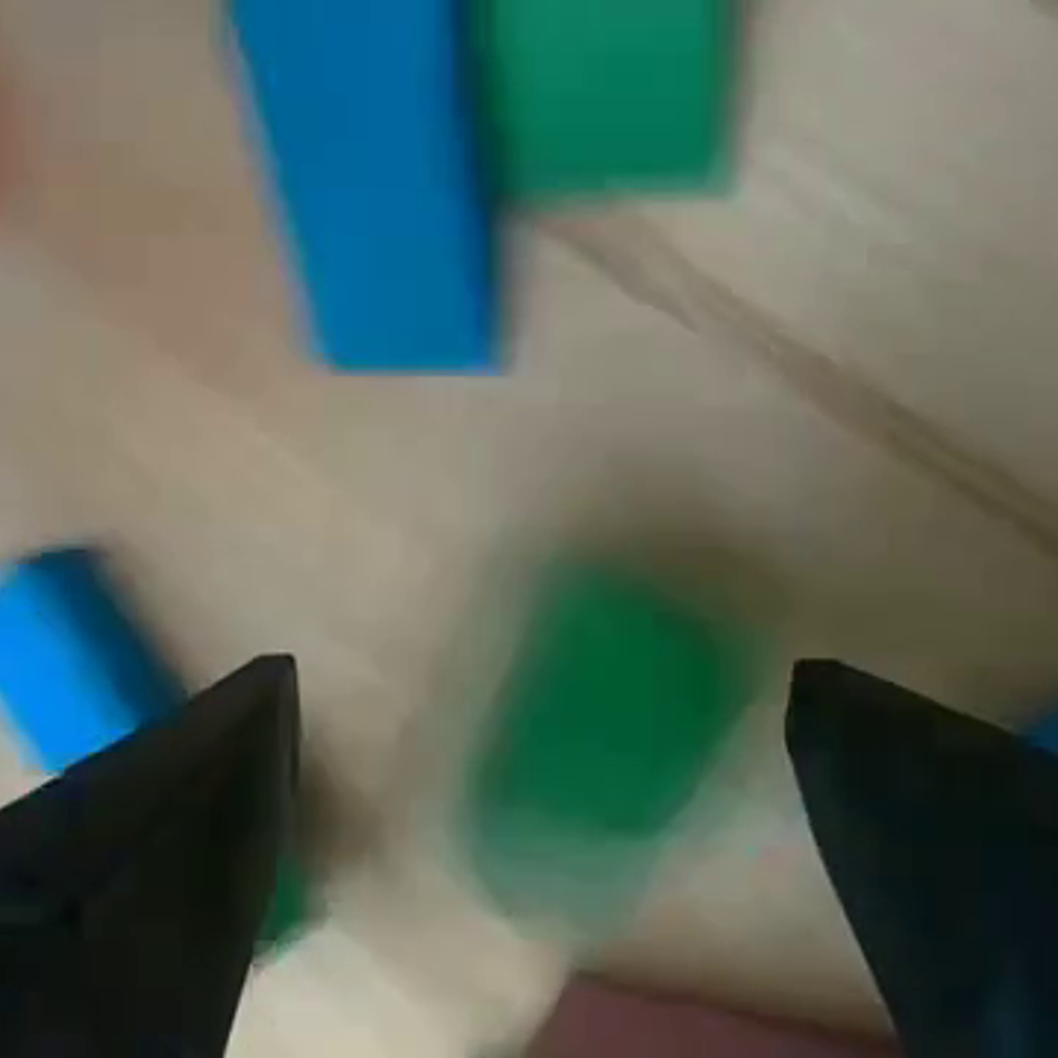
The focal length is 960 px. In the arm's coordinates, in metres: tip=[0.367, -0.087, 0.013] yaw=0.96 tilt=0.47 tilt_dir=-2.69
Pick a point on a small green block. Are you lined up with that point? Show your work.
Small green block: pixel (606, 709)
Going straight down, the gripper lands at: (587, 683)
Offset right in the picture ≈ 0.002 m
Offset up in the picture ≈ -0.003 m
Picture right, in the arm's axes = (cos(yaw), sin(yaw)) = (cos(0.96), sin(0.96)) = (0.574, 0.819)
Picture up, in the arm's axes = (-sin(yaw), cos(yaw)) = (-0.819, 0.574)
Move = offset right * picture right + offset up * picture up = 0.002 * (0.574, 0.819) + (-0.003) * (-0.819, 0.574) = (0.004, 0.000) m
Goal = tip + move = (0.367, -0.087) + (0.004, 0.000) = (0.371, -0.087) m
Length of the move = sqrt(0.004^2 + 0.000^2) = 0.004 m
Lined up (within 0.02 m)? 0.004 < 0.02, so yes
